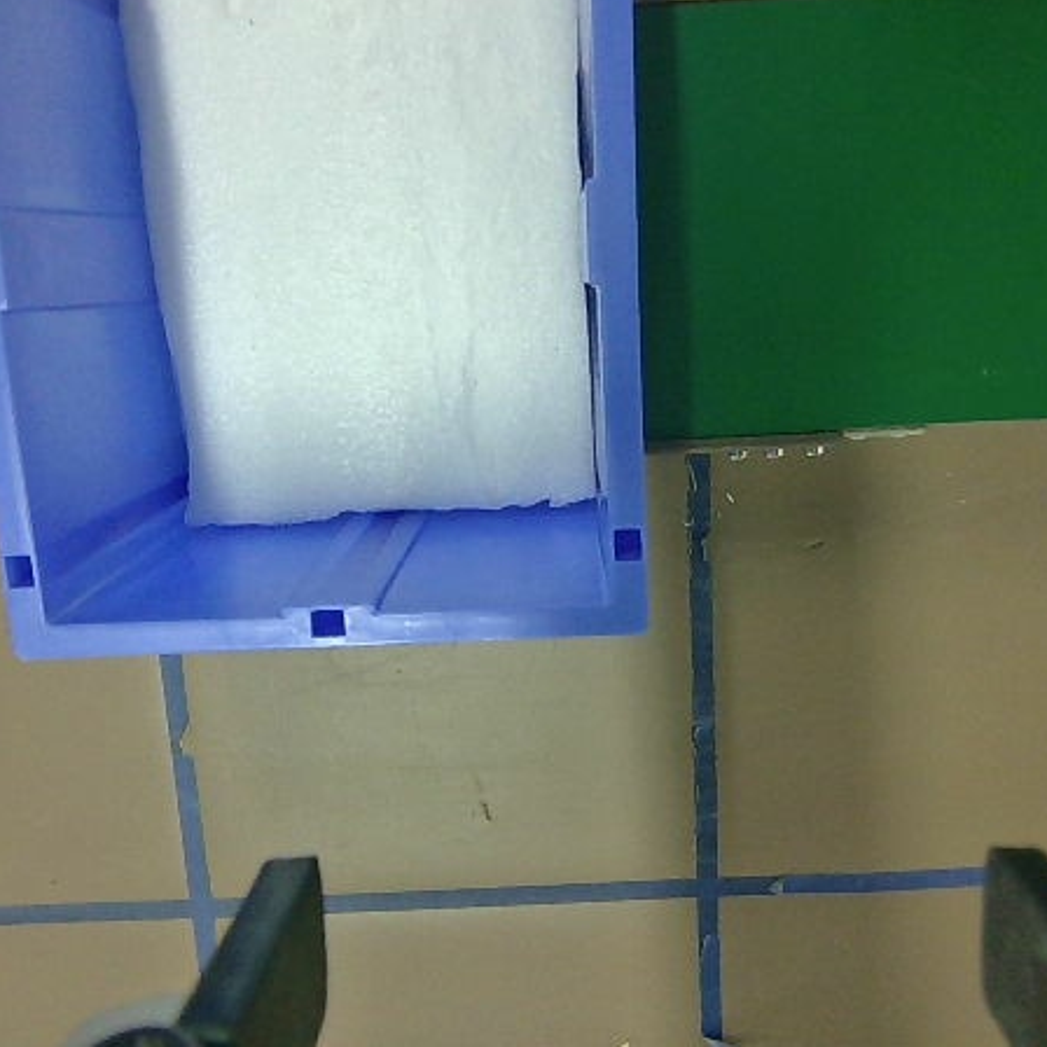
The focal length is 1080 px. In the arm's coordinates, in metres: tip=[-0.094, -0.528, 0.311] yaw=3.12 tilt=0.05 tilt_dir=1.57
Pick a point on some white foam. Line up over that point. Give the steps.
White foam: pixel (354, 89)
Where the gripper would land: (603, 577)
Gap right in the image ≈ -0.089 m
Gap up in the image ≈ 0.167 m
Image right, in the arm's axes = (cos(yaw), sin(yaw)) = (cos(3.12), sin(3.12)) = (-1.000, 0.022)
Image up, in the arm's axes = (-sin(yaw), cos(yaw)) = (-0.022, -1.000)
Move = gap right × image right + gap up × image up = -0.089 × (-1.000, 0.022) + 0.167 × (-0.022, -1.000) = (0.085, -0.169) m
Goal = tip + move = (-0.094, -0.528) + (0.085, -0.169) = (-0.009, -0.697) m
Distance to move = √(0.085² + (-0.169)²) = 0.189 m
Lined up before the move (within 0.02 m)? 0.189 ≥ 0.02, so no
